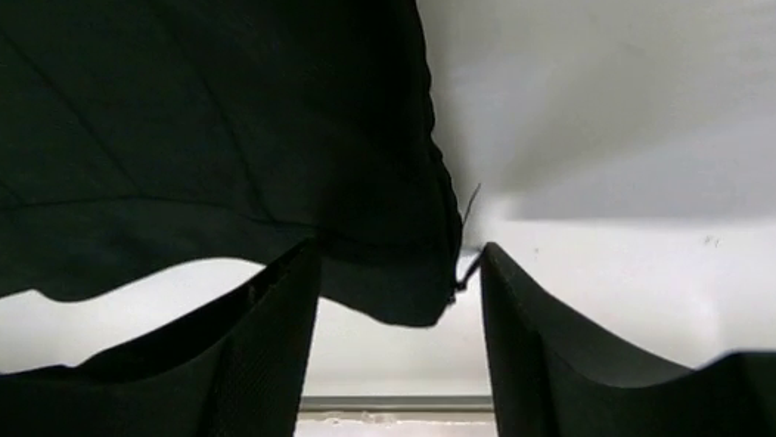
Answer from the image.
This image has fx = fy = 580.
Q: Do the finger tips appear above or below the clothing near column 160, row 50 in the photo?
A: Below
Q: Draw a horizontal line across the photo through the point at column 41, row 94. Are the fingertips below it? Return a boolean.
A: True
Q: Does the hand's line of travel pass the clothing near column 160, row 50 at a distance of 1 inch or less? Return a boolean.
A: False
